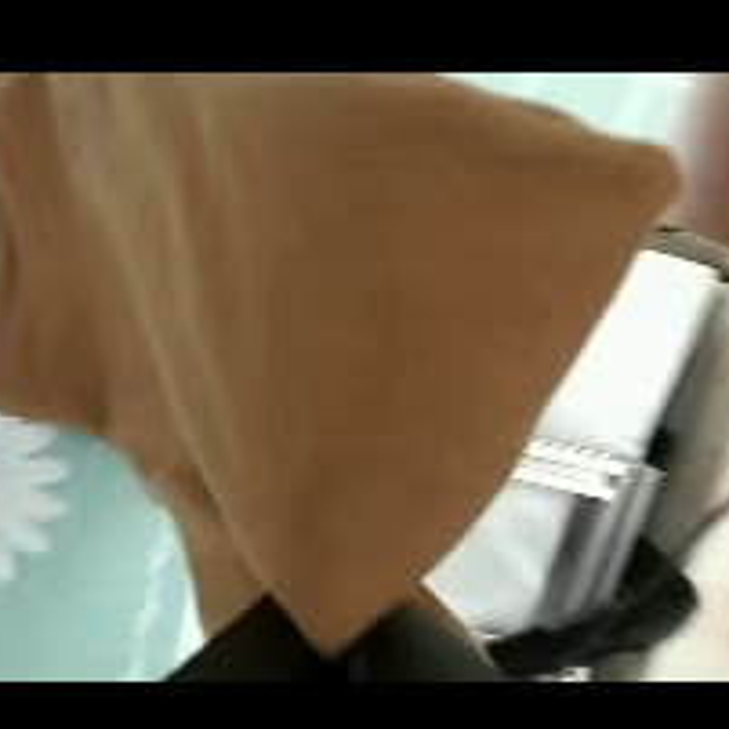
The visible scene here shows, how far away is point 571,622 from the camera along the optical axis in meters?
0.454

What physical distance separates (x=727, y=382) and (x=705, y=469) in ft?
0.157

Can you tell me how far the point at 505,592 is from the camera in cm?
45.0

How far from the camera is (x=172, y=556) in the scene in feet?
1.423

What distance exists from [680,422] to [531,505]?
9.1 centimetres

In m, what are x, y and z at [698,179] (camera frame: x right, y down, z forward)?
(0.169, -0.093, 0.440)

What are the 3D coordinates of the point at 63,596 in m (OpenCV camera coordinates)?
(-0.161, 0.124, 0.430)

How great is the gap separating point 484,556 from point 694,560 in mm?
116

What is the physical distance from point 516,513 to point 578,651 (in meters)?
0.085

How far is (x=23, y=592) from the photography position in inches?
16.85

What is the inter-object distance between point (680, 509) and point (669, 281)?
0.405 ft

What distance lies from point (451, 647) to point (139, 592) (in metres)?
0.328

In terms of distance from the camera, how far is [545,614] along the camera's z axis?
17.84 inches

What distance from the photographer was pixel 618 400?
44.6 centimetres

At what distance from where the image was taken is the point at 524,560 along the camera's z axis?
0.450 metres

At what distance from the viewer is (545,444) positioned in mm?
444

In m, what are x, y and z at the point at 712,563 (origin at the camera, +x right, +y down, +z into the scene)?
(0.190, 0.110, 0.460)

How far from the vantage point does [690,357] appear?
0.452 m
